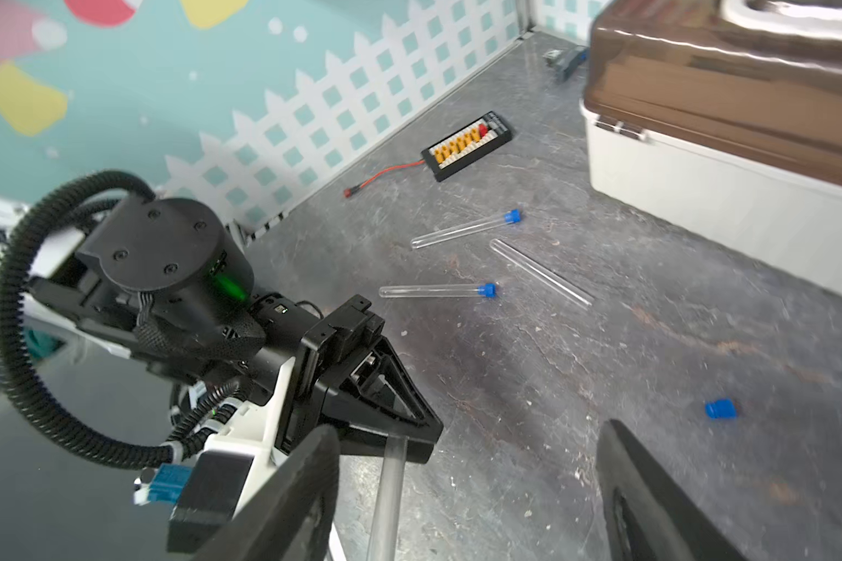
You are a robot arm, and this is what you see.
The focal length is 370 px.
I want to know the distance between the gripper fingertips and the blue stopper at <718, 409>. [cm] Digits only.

33.9

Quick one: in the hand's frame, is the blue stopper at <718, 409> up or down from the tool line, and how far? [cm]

18.3 down

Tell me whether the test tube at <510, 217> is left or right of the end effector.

right

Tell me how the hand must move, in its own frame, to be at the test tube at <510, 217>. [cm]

6.1 right, 11.0 down, 41.6 forward

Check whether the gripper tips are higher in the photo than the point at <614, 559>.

yes

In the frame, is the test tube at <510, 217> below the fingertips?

no

